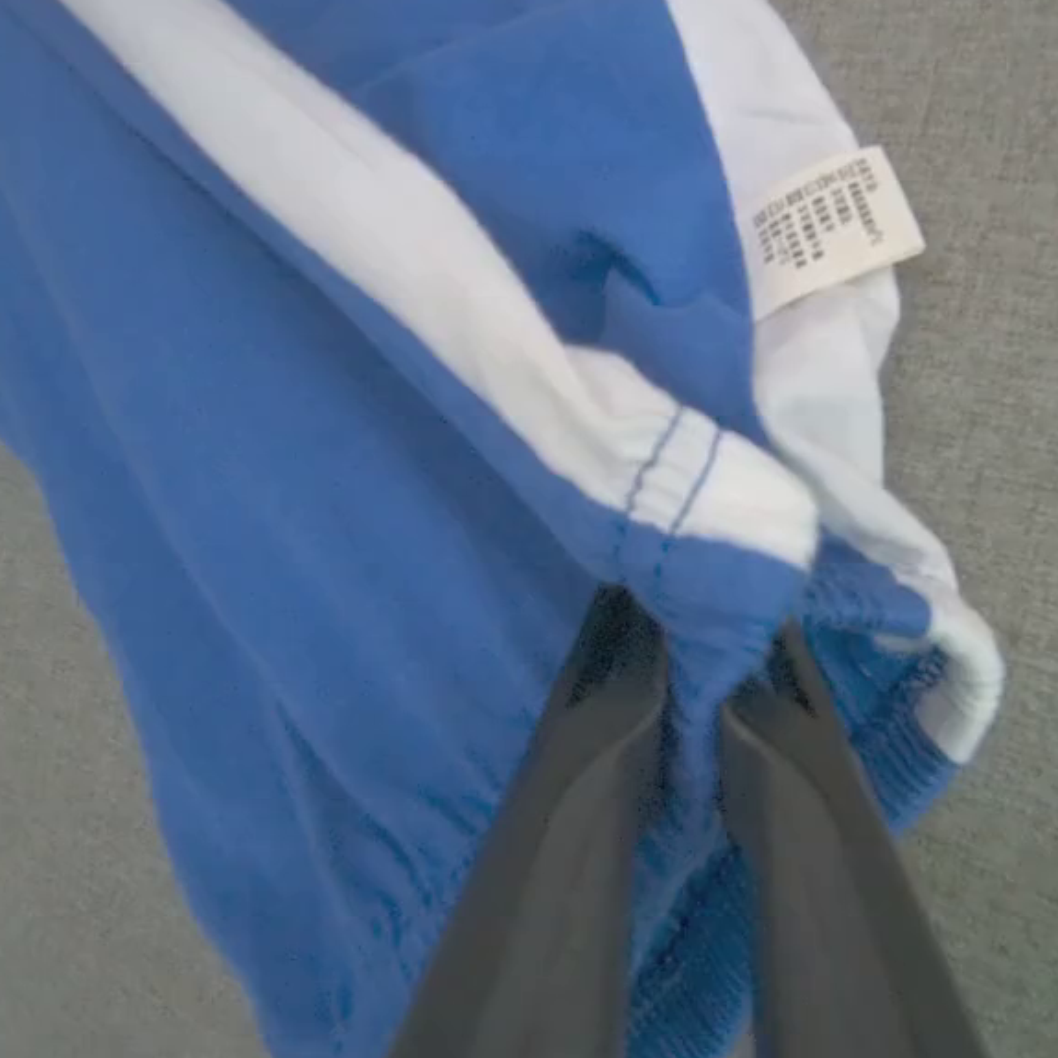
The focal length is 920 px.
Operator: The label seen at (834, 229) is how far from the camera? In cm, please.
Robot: 14.5
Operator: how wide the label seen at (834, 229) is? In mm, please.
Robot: 27
